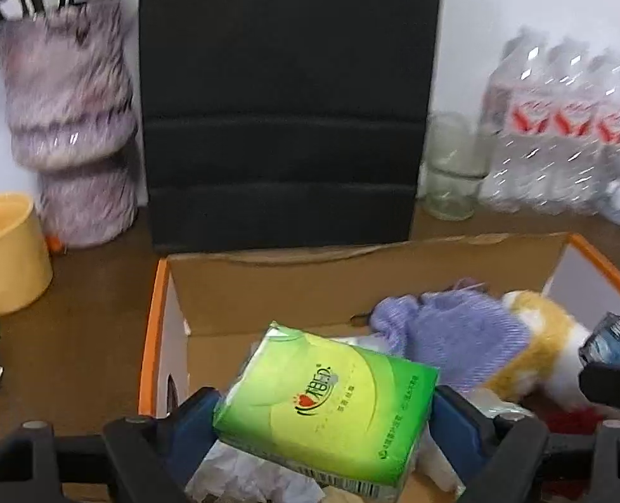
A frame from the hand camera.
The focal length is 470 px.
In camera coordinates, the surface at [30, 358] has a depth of 322 mm.
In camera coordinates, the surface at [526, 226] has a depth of 527 mm.
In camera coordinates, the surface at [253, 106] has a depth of 397 mm.
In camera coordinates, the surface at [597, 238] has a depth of 513 mm.
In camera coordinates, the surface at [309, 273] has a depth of 339 mm.
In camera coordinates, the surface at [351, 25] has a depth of 366 mm.
